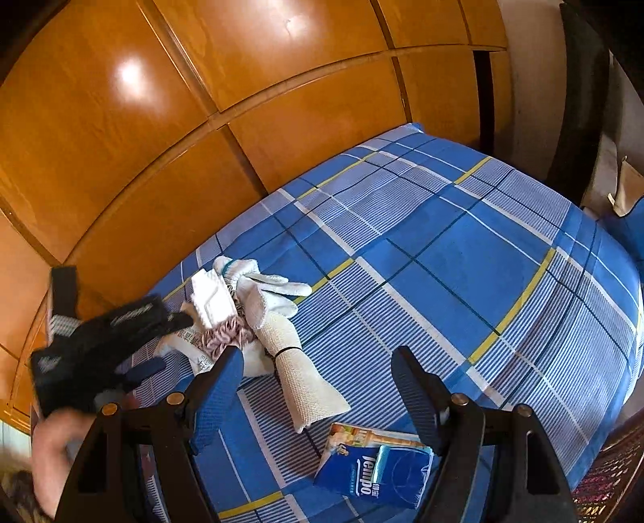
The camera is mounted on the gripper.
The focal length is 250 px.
Prompt: Would you say pixel column 182, row 332 lies more than 40 centimetres from where the camera is? (yes/no)
Response: No

Prompt: Would you say pixel column 384, row 464 lies more than 25 centimetres from where the camera is? (yes/no)
Response: No

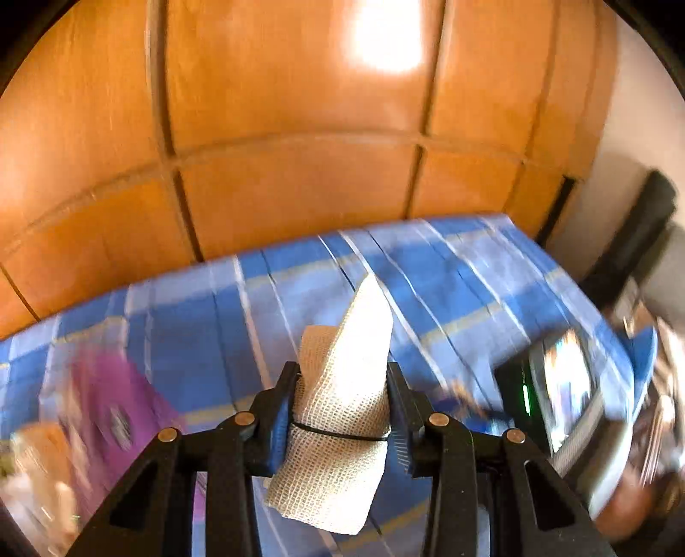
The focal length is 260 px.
Prompt: Would you say pixel column 277, row 157 lies more than 10 centimetres from where the camera is? (yes/no)
Response: Yes

Prompt: Would you say pixel column 397, row 406 lies more than 20 centimetres from where the camera is? (yes/no)
Response: No

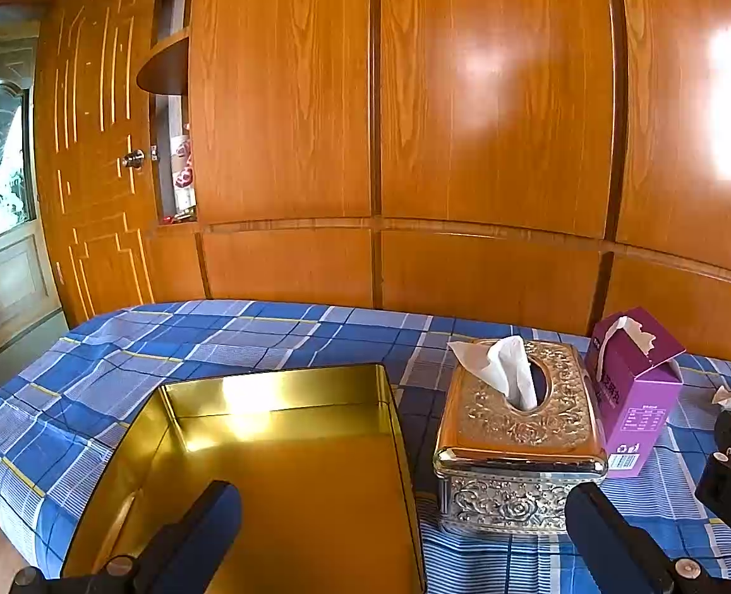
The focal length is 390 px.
Prompt: Would you say pixel column 498, row 438 lies more than 10 centimetres from where the camera is? (yes/no)
Response: Yes

Prompt: Would you say pixel column 153, row 445 lies more than 18 centimetres from where the camera is? (yes/no)
Response: Yes

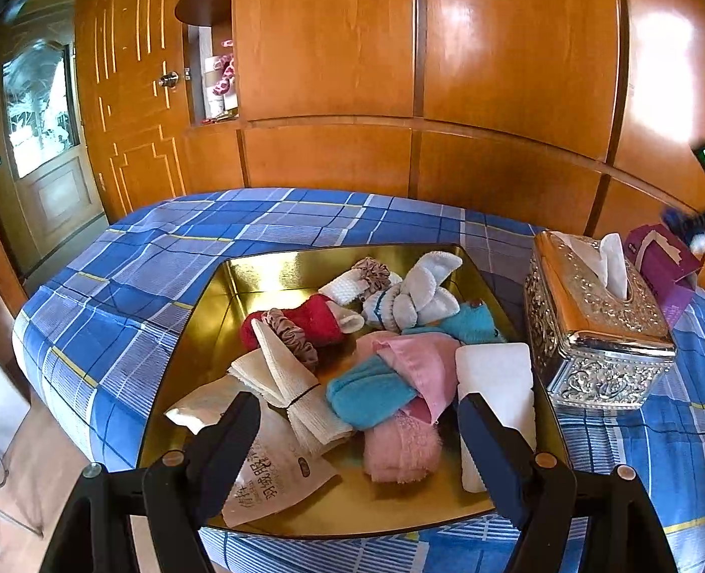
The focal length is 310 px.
Prompt: Would you say pixel column 120, row 316 lies more than 52 centimetres from where the camera is? (yes/no)
Response: No

Prompt: Would you say pixel column 246, row 404 lies more than 20 centimetres from where the camera is? (yes/no)
Response: No

